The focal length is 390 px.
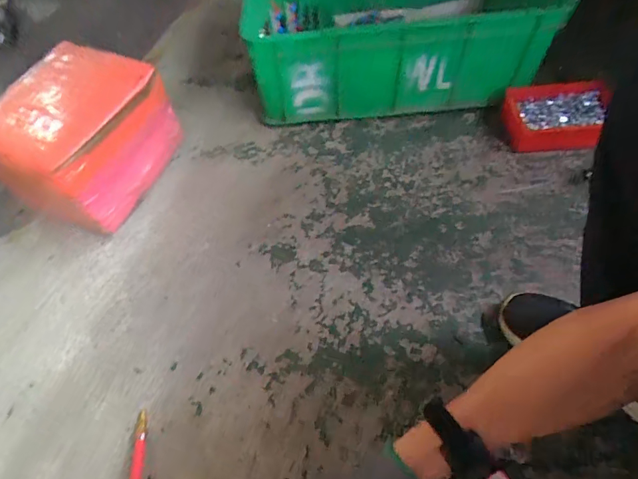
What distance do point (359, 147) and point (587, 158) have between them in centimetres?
46.2

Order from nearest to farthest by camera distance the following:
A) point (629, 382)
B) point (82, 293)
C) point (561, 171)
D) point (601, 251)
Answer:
1. point (629, 382)
2. point (601, 251)
3. point (82, 293)
4. point (561, 171)

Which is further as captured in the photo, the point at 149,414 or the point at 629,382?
the point at 149,414

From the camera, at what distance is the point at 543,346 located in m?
0.345

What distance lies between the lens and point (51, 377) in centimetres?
59.9

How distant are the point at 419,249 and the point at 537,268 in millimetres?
197

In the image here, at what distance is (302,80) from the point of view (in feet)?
2.834

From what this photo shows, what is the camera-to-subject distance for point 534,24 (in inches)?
31.76

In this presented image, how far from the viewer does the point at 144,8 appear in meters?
1.207

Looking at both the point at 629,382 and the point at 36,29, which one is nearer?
the point at 629,382

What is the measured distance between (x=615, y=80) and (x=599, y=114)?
9.7 cm

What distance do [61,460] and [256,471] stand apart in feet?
0.956

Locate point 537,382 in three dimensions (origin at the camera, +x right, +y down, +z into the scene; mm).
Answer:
(184, 121, 330)

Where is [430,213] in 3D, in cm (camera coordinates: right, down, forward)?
(21.6, -5.0, 77.1)

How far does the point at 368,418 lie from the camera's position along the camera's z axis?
0.552m

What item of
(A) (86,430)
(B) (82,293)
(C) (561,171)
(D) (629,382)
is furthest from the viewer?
(C) (561,171)

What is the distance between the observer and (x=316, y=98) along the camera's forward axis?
2.946 ft

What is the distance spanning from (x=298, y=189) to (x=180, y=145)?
28.8cm

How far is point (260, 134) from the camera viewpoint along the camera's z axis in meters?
0.896

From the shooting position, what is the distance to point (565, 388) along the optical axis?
0.327 m

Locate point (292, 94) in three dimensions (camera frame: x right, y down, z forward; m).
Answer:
(-0.061, -0.323, 0.886)

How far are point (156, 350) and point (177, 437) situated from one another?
0.143m

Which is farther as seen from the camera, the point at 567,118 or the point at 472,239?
the point at 567,118
